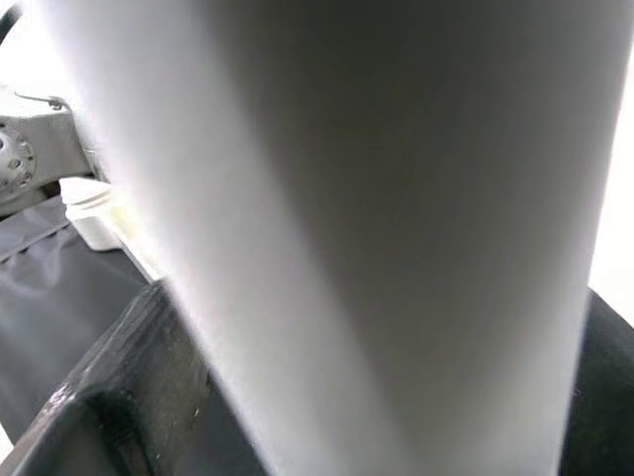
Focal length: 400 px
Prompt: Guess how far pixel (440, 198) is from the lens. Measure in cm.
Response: 6.5

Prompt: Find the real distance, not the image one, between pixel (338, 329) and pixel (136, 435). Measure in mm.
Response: 36

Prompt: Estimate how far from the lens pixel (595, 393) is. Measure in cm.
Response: 6.3

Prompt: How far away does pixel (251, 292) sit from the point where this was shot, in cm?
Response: 5.8

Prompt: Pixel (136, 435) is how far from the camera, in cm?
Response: 6.2

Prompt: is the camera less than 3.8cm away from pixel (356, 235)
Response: no

